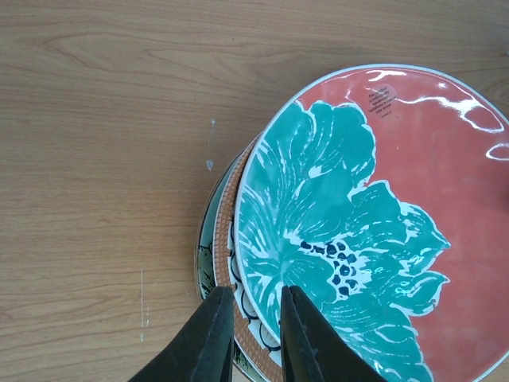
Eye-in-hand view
- If you covered the half of the photo that does show the part of the plate seen at (371, 206), which half would stay visible, right or left?
a) left
b) right
- a) left
- With the camera held level facing north, which way from centre lies the plate seen at (371, 206), west or east?
a) east
b) west
- a) east
